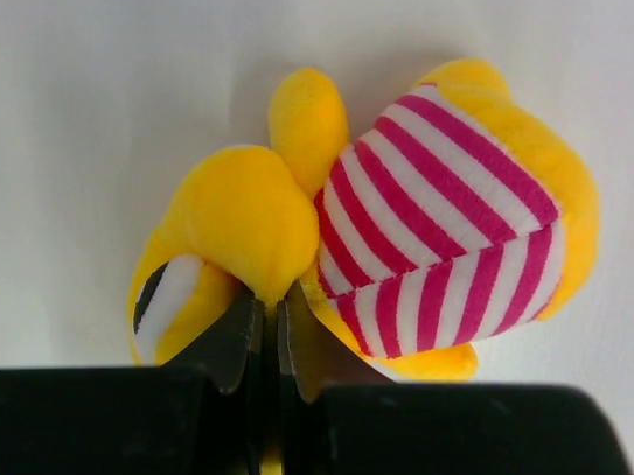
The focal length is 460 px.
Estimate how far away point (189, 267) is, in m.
0.13
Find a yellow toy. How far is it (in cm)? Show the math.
Location: (432, 235)
Edges: (170, 203), (597, 227)
Size in pixels = √((597 − 170)² + (227 − 203)²) = 428 px
Real size ≈ 12.1 cm
Distance = focal length × real size ÷ size in pixels = 460 × 12.1 ÷ 428 = 13.0 cm
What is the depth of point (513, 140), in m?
0.12
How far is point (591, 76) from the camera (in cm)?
17.9
